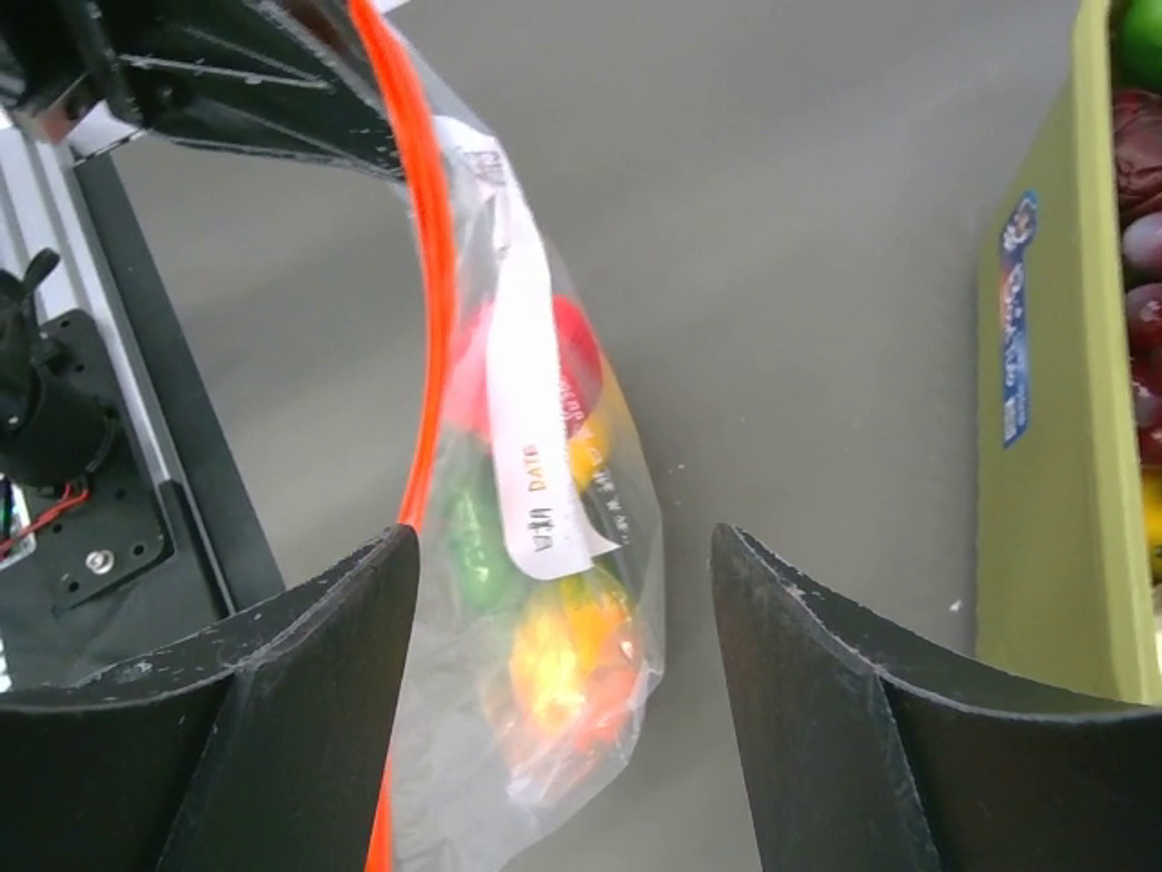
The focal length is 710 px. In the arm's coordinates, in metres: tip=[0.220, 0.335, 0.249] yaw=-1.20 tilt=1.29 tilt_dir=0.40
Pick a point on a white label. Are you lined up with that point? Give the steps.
White label: at (551, 536)
Going straight down, the gripper lands at: (610, 667)
Error right in the image ≈ -0.008 m
Error up in the image ≈ 0.014 m
Image right, in the arm's axes = (cos(yaw), sin(yaw)) = (cos(-1.20), sin(-1.20)) = (0.362, -0.932)
Image up, in the arm's axes = (-sin(yaw), cos(yaw)) = (0.932, 0.362)
Move = error right × image right + error up × image up = -0.008 × (0.362, -0.932) + 0.014 × (0.932, 0.362) = (0.010, 0.013) m
New position = tip + move = (0.220, 0.335) + (0.010, 0.013) = (0.230, 0.348) m
Distance to move = √(0.010² + 0.013²) = 0.016 m
Lined up (within 0.02 m)? 0.016 < 0.02, so yes
